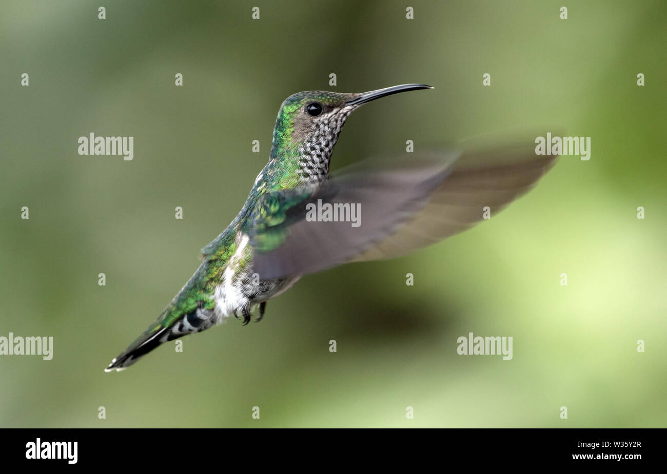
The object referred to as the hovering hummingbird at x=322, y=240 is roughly 123 millimeters long.
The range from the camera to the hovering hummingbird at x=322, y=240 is 238 millimeters.
